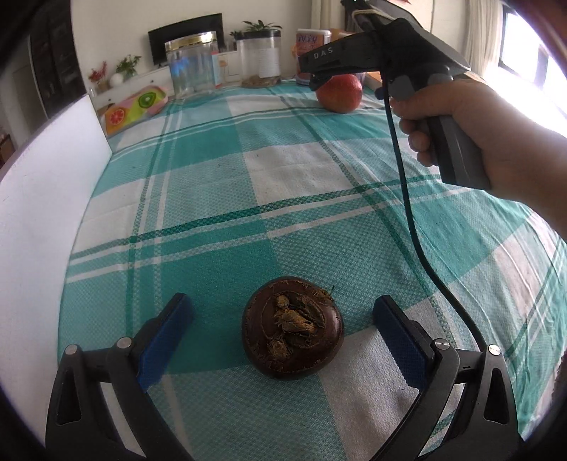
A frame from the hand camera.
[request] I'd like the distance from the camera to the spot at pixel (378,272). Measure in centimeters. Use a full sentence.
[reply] The spot at pixel (378,272) is at a depth of 12 centimeters.
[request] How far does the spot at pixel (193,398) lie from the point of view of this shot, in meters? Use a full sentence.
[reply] In this image, the depth of the spot at pixel (193,398) is roughly 0.08 meters.
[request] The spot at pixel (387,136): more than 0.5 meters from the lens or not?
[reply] no
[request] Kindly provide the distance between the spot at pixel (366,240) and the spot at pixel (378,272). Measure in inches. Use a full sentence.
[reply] In the real scene, the spot at pixel (366,240) and the spot at pixel (378,272) are separated by 1 inch, point to point.
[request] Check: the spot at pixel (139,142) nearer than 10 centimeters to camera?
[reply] no
